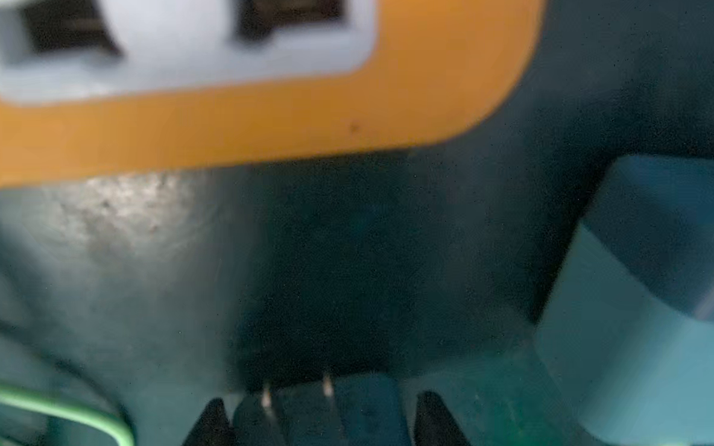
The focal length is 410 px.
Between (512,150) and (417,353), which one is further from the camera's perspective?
(417,353)

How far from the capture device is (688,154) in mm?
87

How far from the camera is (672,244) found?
0.226 ft

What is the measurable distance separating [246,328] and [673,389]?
81mm

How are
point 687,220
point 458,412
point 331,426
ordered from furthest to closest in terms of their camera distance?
1. point 458,412
2. point 331,426
3. point 687,220

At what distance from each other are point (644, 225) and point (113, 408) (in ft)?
0.403

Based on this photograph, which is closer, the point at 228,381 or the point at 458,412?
the point at 228,381

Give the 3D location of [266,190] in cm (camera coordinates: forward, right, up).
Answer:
(7.8, -1.8, 0.6)

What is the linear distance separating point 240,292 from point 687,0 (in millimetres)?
96

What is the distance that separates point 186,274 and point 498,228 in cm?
6.8

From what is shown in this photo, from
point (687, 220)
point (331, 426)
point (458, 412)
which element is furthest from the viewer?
point (458, 412)

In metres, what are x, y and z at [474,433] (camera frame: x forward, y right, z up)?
(0.129, 0.034, -0.058)

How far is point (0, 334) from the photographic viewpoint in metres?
0.085

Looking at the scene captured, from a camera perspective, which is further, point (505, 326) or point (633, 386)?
point (505, 326)

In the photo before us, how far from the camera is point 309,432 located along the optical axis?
0.090 meters

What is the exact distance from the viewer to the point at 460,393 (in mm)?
120

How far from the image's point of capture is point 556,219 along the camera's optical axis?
0.091 meters

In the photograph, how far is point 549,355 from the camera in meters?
0.093

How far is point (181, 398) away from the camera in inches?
4.11

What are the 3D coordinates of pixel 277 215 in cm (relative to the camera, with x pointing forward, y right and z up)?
(8.1, -1.6, 0.2)

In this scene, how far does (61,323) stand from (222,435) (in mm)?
44

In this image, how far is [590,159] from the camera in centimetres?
8.5
